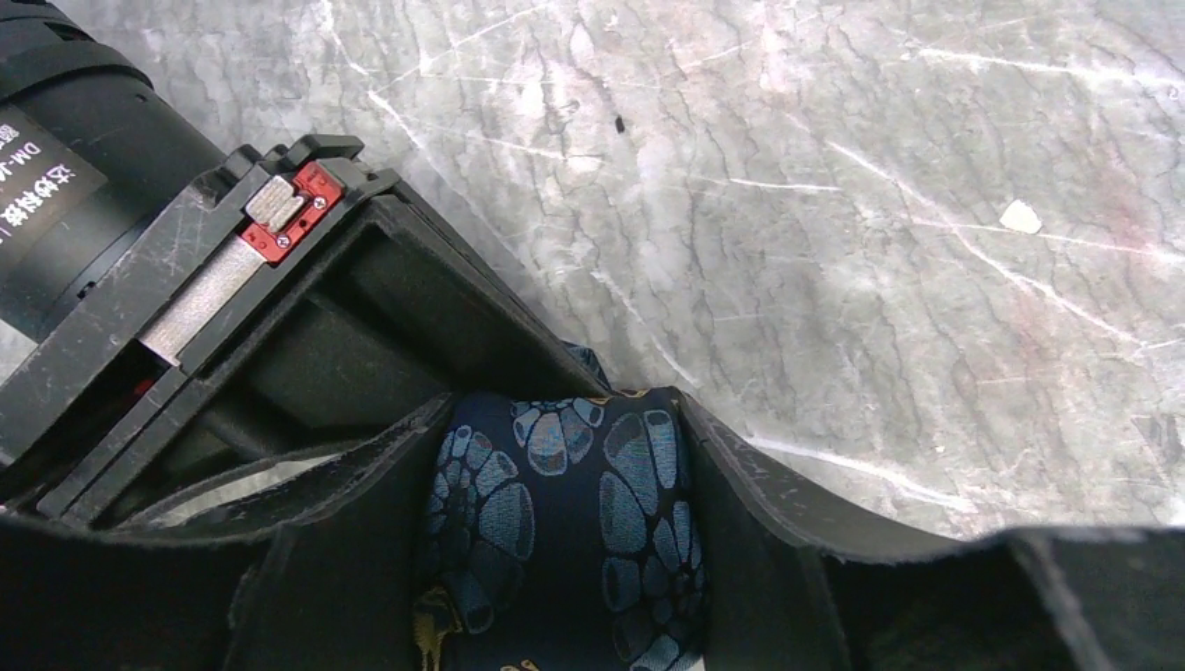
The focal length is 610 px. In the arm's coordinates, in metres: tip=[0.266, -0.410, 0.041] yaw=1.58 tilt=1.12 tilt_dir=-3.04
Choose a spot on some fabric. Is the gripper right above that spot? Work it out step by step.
Fabric: at (561, 573)
Spot straight below the gripper: (588, 421)
Offset right in the image: about 0.007 m (as if seen from straight overhead; perspective puts the point's pixel left of the landing spot)
Offset up in the image: about -0.034 m
Image right, in the arm's axes = (cos(yaw), sin(yaw)) = (cos(1.58), sin(1.58)) = (-0.009, 1.000)
Image up, in the arm's axes = (-sin(yaw), cos(yaw)) = (-1.000, -0.009)
Move = offset right * image right + offset up * image up = 0.007 * (-0.009, 1.000) + (-0.034) * (-1.000, -0.009) = (0.034, 0.007) m
Target = tip + move = (0.266, -0.410) + (0.034, 0.007) = (0.300, -0.403) m
Length of the move = sqrt(0.034^2 + 0.007^2) = 0.035 m
Lined up (within 0.02 m)? 0.035 >= 0.02, so no
